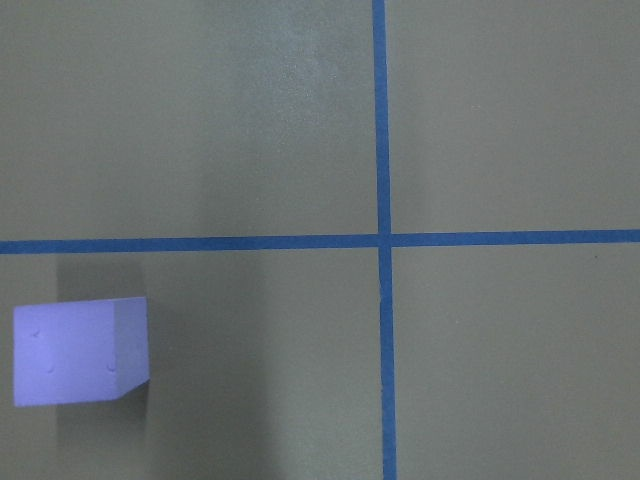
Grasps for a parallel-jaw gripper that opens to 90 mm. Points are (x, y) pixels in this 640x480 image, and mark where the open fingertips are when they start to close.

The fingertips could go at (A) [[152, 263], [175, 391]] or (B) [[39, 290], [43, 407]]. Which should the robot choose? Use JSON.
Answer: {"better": "B", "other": "misses"}

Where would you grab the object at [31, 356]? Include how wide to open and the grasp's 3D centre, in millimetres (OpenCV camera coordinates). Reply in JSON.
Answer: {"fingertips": [[72, 410], [83, 281]], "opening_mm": 86, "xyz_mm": [-165, 73, 313]}

